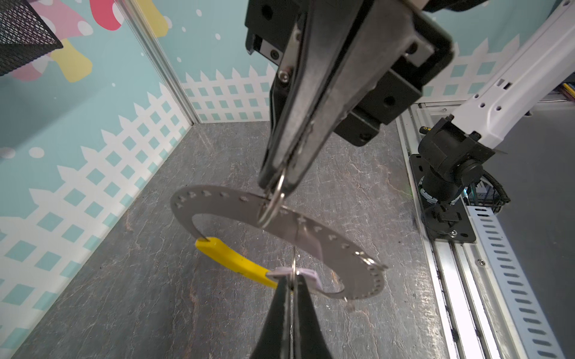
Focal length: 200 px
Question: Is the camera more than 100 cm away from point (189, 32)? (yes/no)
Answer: No

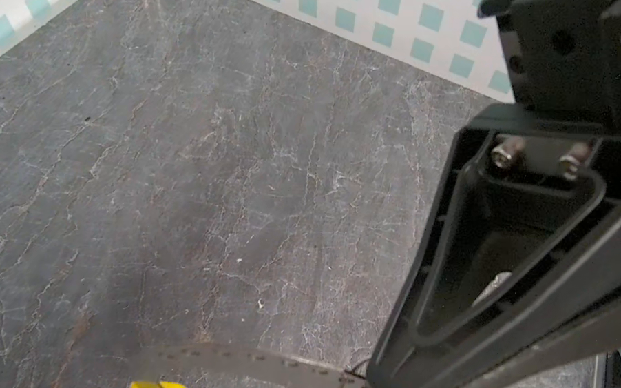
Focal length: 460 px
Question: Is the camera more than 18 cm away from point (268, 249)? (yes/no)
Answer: Yes

